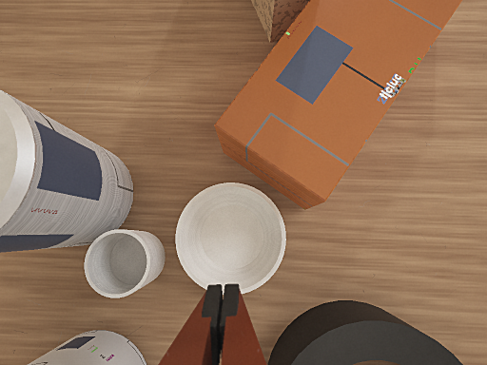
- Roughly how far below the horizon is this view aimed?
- About 80 degrees
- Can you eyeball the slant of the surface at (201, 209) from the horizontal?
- About 57 degrees
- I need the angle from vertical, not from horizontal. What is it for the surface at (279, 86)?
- About 90 degrees
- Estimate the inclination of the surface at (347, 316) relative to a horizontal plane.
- About 90 degrees
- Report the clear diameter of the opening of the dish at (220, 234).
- About 0.07 m
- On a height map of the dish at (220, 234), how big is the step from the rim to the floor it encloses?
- About 0.02 m
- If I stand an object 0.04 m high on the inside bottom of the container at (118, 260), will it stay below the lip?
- No
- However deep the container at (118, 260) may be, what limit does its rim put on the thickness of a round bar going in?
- About 0.04 m
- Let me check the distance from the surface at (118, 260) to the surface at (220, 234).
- About 0.07 m
